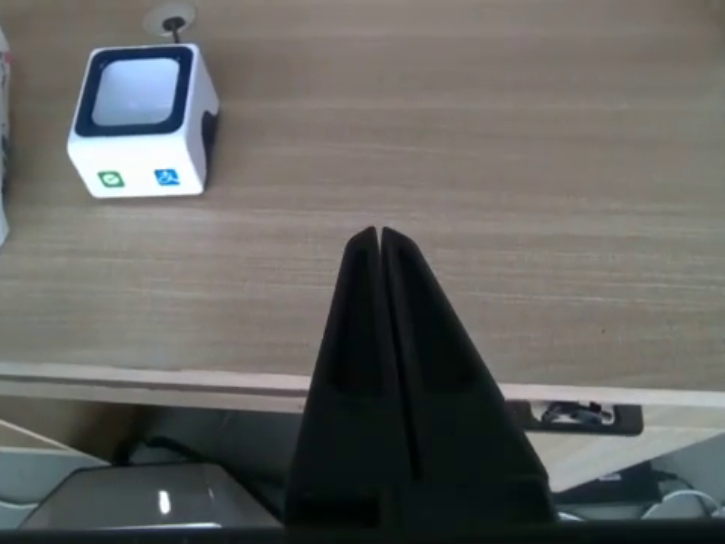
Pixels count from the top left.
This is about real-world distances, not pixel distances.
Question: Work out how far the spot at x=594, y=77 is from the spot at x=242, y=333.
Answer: That's roughly 438 millimeters.

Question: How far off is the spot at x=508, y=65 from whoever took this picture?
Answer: Estimated at 527 millimeters.

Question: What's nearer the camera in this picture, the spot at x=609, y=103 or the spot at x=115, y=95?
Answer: The nearer one is the spot at x=115, y=95.

